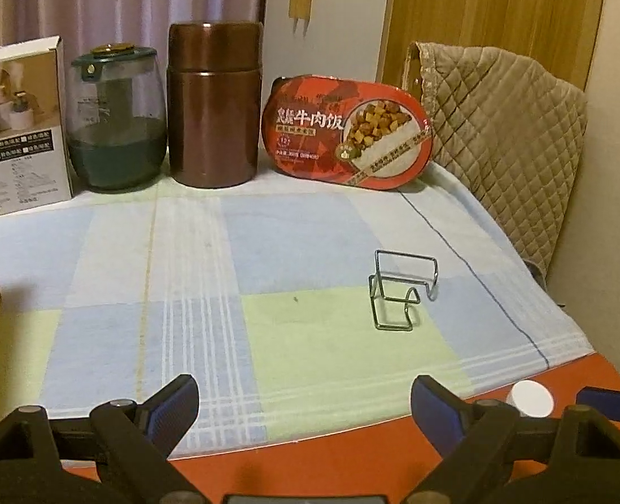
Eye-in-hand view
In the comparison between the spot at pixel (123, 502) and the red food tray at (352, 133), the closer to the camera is the spot at pixel (123, 502).
